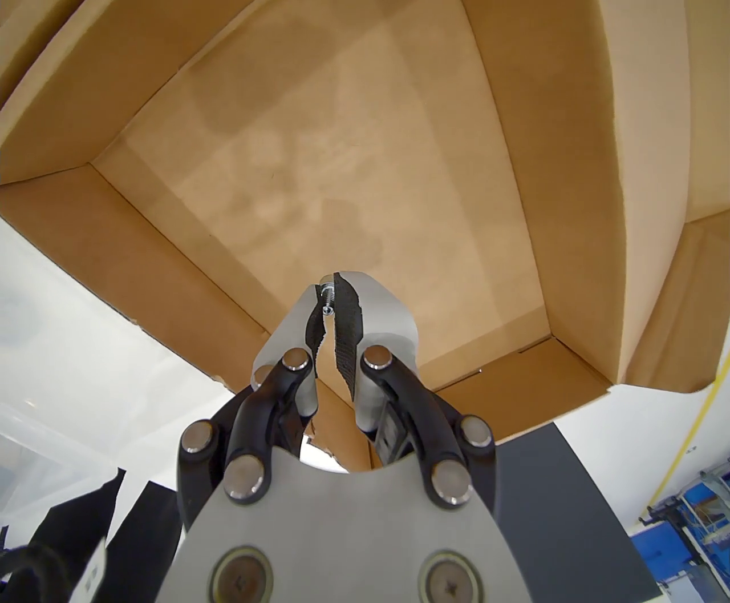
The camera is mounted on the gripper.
From where the picture was taken, the spot at 53,133 is about 9.9 cm away.
For the spot at 341,397 versus the spot at 80,206, closer to the camera is the spot at 80,206.
Between the spot at 201,154 and the spot at 180,251, the more distant from the lens is the spot at 180,251.
The distance from the camera to the spot at 314,102 is 13.7 cm.
In camera coordinates, the spot at 73,101 has a depth of 9.2 cm.
The direct distance between the spot at 53,133 and the spot at 341,397 works out to 24.8 cm.
